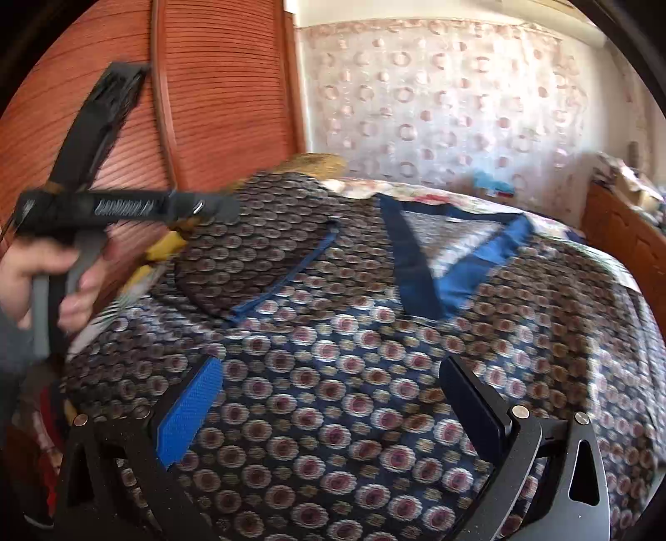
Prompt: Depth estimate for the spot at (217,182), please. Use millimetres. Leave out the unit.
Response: 862

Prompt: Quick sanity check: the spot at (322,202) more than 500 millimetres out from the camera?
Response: no

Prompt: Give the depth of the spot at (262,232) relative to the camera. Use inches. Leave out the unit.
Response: 11.0

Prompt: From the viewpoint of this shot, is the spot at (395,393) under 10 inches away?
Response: yes

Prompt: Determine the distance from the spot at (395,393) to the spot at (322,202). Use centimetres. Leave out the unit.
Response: 26.6

